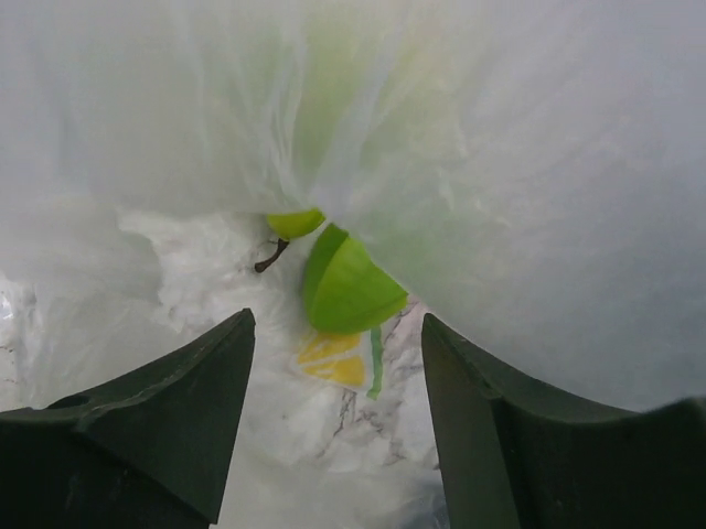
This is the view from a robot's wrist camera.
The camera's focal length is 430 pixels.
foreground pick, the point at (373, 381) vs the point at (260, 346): The point at (260, 346)
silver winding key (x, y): Not found
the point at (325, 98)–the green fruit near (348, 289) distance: 10 centimeters
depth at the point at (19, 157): 16 centimeters
